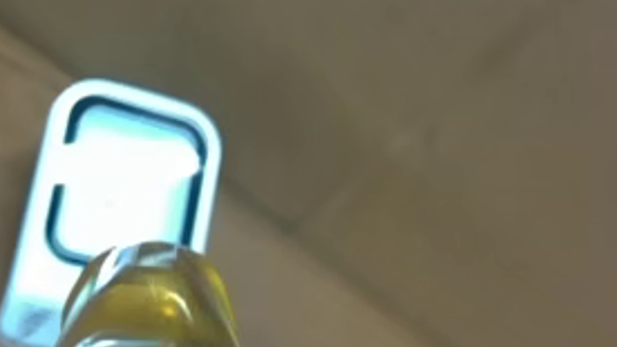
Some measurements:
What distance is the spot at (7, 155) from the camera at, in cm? about 39.9 centimetres
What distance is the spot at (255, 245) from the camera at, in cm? about 45.6 centimetres
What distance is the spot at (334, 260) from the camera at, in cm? about 47.6 centimetres
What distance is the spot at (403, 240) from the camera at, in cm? about 44.6 centimetres
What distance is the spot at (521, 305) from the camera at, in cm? about 44.3 centimetres
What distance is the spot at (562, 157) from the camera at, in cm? about 37.3 centimetres
